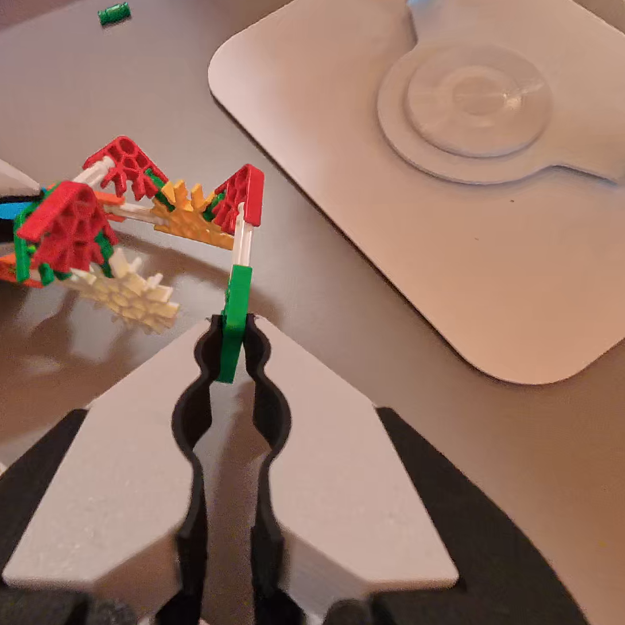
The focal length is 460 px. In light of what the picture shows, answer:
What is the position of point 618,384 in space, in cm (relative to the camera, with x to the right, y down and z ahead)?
(10.8, 2.9, 19.1)

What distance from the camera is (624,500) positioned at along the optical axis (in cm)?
17.2

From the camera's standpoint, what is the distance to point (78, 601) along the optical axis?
0.05 metres

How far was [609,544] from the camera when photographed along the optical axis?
0.542ft

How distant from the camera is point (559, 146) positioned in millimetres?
228

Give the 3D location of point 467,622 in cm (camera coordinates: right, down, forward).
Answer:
(1.9, 4.0, 5.9)

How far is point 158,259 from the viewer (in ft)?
0.66

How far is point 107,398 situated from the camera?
89 mm

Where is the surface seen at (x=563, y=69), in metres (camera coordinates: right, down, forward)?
(0.109, -0.108, 0.252)

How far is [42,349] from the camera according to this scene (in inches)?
7.06

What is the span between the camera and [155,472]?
73 mm

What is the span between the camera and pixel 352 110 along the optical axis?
0.784 ft
